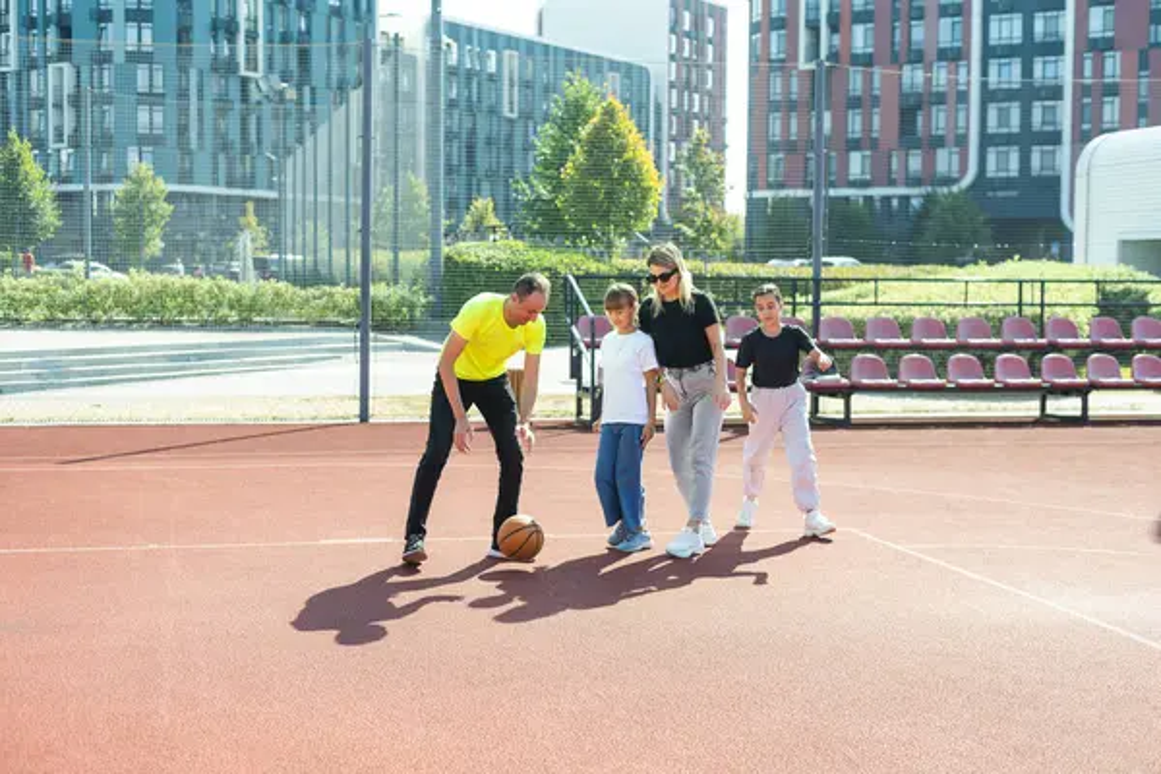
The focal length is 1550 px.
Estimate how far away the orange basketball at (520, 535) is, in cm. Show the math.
Edges: (496, 539), (544, 538)
Actual size ≈ 26.9 cm
Size in pixels = √((544 - 496)² + (539 - 538)²) = 48 px
Depth = focal length × actual size / size in pixels = 1550 × 26.9 / 48 = 868.6 cm
